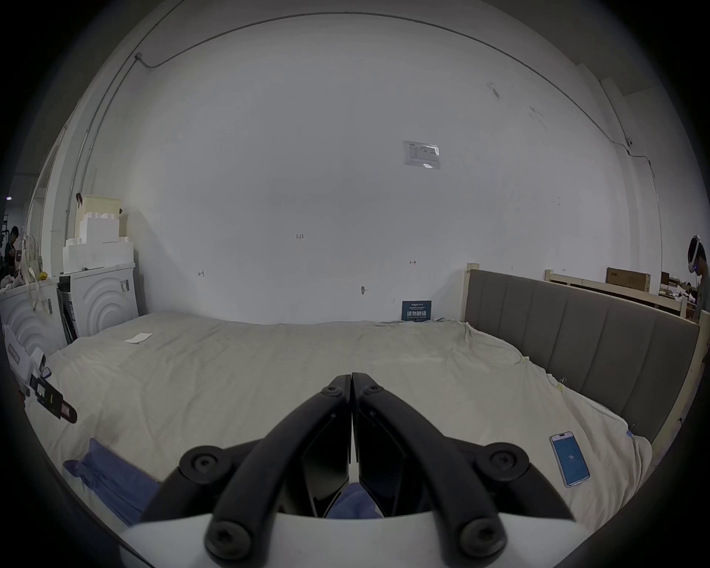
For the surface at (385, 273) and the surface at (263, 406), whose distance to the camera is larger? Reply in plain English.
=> The surface at (385, 273).
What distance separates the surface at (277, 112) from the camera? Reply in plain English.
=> The camera is 92.9 cm from the surface at (277, 112).
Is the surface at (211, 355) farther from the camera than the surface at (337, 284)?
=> No
